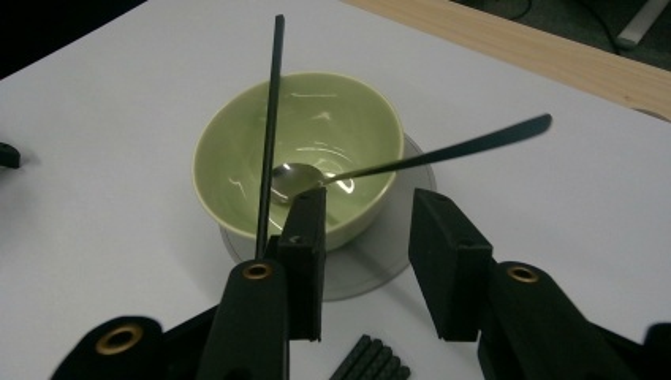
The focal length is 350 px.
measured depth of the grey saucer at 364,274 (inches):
8.6
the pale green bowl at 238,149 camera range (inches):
9.2
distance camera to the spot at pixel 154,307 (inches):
8.9
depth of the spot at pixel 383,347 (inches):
7.7
